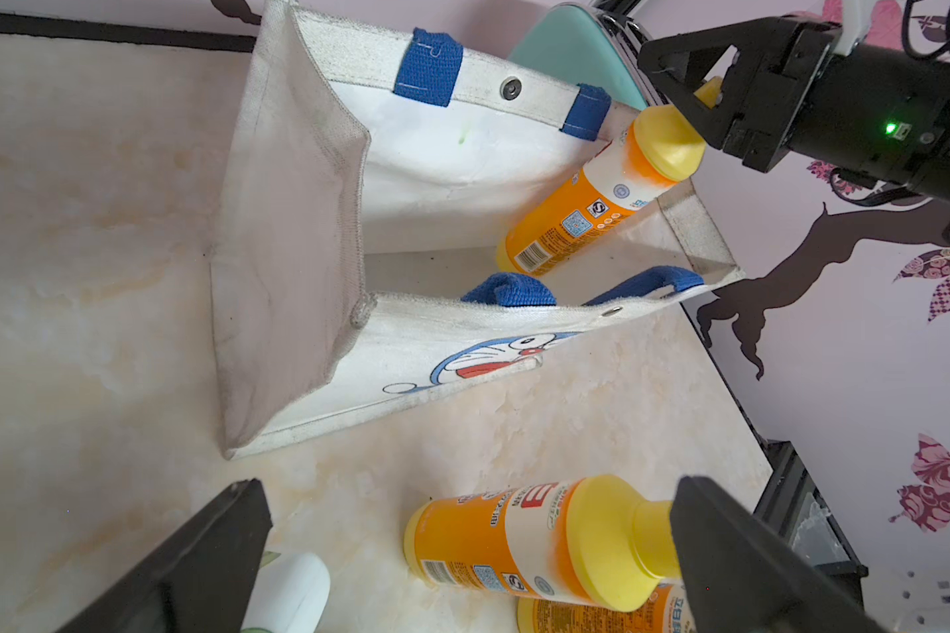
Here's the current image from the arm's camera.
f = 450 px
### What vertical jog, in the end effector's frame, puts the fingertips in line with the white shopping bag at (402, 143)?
up 20 millimetres

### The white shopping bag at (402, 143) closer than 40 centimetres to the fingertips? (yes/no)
yes

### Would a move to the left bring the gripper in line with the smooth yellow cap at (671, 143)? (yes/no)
no

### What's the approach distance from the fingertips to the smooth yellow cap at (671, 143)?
~229 millimetres

